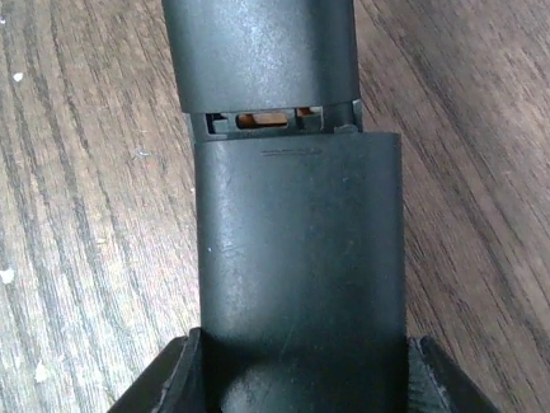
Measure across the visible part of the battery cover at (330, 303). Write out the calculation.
Physical size ≈ 3.8 cm
Edges: (202, 308), (405, 301)
Apparent size = √((405 − 202)² + (308 − 301)²) = 203 px
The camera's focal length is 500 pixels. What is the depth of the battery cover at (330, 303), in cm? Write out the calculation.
Depth = focal length × physical size / apparent size = 500 × 3.8 / 203 = 9.4 cm
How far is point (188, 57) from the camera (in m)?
0.096
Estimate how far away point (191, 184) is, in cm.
14.9
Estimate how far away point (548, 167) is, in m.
0.129
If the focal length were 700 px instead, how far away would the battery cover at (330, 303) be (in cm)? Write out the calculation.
Depth = focal length × physical size / apparent size = 700 × 3.8 / 203 = 13.1 cm
